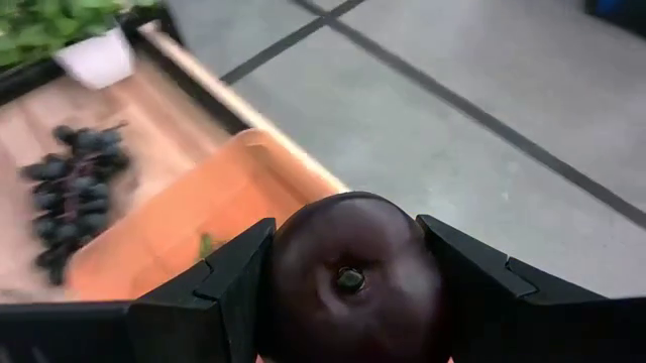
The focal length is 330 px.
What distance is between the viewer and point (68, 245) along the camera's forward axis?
0.290m

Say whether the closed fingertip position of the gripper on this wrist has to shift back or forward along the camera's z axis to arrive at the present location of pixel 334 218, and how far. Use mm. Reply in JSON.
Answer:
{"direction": "back", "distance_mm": 27}

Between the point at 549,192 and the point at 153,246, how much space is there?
1.492 metres

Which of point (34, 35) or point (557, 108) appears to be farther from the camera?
point (557, 108)

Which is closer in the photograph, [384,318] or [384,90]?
[384,318]

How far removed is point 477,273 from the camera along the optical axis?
71mm

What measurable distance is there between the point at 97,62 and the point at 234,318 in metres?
0.416

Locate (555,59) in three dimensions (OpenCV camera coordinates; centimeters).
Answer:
(123.7, -62.9, 171.5)

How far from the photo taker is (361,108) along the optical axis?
4.963 feet

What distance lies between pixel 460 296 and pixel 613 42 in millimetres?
2444

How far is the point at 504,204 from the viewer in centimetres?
129.0

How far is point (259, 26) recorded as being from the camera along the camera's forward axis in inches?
70.07

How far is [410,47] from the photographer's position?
1.726 metres

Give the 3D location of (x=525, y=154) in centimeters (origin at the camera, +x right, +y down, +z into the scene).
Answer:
(88.1, -10.5, 140.8)

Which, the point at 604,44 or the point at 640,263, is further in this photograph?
the point at 604,44

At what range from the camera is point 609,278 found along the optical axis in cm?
115.7

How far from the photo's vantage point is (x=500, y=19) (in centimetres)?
186.1

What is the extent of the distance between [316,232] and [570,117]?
74.27 inches

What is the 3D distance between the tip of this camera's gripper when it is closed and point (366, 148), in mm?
1312

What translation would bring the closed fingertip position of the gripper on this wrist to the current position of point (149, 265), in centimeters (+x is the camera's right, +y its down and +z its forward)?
(-16.8, 6.1, 19.0)

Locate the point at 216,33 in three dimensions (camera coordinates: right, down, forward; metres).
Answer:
(-0.561, -0.778, 1.749)

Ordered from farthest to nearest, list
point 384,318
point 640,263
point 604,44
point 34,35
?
point 604,44 > point 640,263 > point 34,35 > point 384,318

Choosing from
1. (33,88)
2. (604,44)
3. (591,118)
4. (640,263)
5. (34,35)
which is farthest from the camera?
(604,44)

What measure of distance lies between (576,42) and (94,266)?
7.685 ft

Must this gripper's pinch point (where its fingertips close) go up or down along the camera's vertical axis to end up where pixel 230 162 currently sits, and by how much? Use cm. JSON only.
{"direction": "up", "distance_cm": 3.4}

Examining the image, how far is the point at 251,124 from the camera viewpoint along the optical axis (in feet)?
1.207

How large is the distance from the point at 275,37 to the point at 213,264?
1852mm
